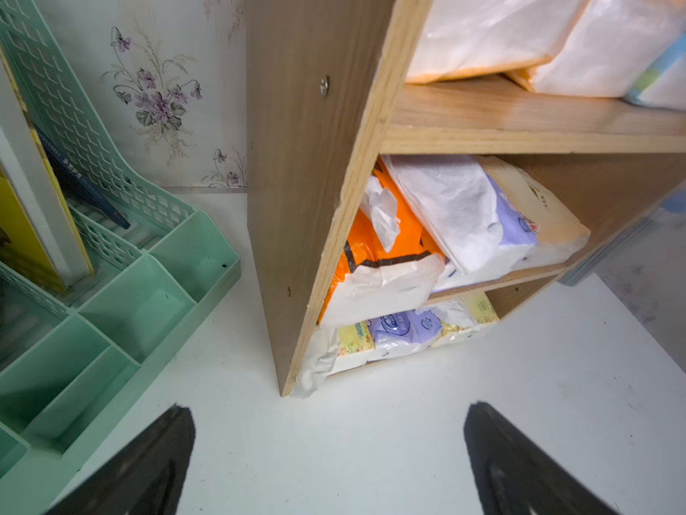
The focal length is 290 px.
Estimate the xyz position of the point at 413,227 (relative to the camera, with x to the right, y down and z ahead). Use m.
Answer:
(0.047, -0.019, 0.197)

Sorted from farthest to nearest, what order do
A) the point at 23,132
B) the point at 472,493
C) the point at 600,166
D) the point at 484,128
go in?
the point at 472,493 → the point at 600,166 → the point at 23,132 → the point at 484,128

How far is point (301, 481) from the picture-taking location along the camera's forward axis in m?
0.302

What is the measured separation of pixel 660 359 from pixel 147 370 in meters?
0.810

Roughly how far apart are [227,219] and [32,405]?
0.306 metres

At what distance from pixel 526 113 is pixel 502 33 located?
0.123 ft

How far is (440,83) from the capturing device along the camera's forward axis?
0.140 metres

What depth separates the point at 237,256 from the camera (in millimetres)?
393

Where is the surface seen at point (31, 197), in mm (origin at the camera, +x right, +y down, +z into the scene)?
(-289, -52, 253)

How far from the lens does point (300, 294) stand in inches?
7.87

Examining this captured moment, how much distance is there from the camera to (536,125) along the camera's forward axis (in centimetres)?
13.8

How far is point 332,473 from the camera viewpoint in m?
0.313

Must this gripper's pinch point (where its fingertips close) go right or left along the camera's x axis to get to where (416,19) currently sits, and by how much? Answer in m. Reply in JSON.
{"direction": "right", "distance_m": 0.024}

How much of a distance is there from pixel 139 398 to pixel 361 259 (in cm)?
29.7

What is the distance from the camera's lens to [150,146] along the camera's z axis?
452mm

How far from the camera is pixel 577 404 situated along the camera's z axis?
0.440m

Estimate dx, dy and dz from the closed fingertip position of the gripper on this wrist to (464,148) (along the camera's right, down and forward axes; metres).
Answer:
(0.056, -0.093, 0.029)

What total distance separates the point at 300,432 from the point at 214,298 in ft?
0.608

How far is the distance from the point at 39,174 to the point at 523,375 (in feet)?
2.074

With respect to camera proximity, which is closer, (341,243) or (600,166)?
(341,243)

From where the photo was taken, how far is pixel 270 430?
12.62 inches

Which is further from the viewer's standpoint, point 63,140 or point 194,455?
point 63,140

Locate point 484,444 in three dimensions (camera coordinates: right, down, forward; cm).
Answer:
(4.1, 5.1, 8.7)

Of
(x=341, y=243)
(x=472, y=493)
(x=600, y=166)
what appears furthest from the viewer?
(x=472, y=493)

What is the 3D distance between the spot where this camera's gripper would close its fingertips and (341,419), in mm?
283

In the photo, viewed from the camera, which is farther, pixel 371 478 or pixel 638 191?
pixel 371 478

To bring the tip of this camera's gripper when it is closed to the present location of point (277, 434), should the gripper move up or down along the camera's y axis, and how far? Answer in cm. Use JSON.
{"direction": "down", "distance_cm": 13.6}
